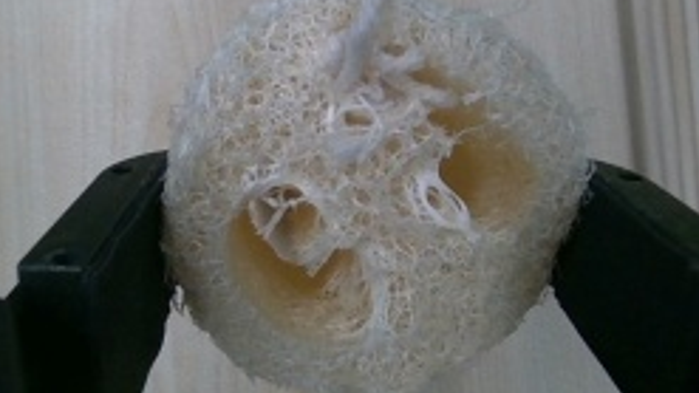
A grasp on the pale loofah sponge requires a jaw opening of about 53 millimeters.
